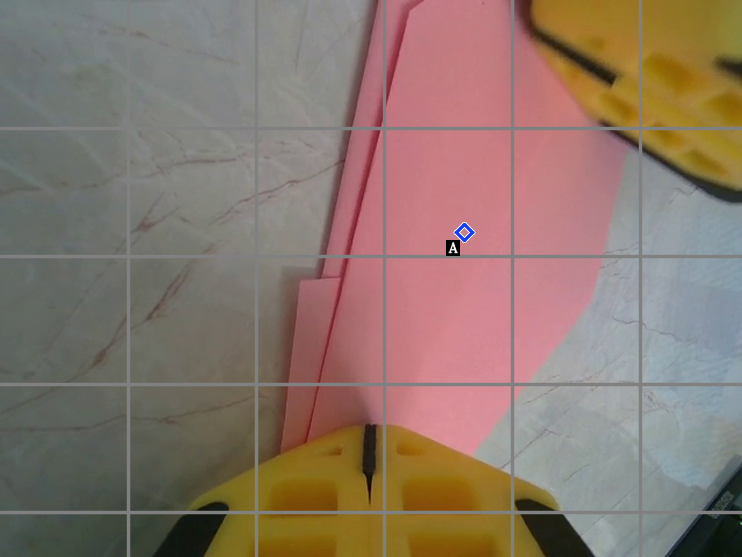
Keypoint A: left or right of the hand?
Right.
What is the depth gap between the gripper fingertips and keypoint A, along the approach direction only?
24 millimeters.
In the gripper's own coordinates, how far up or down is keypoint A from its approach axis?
Up by 39 millimeters.
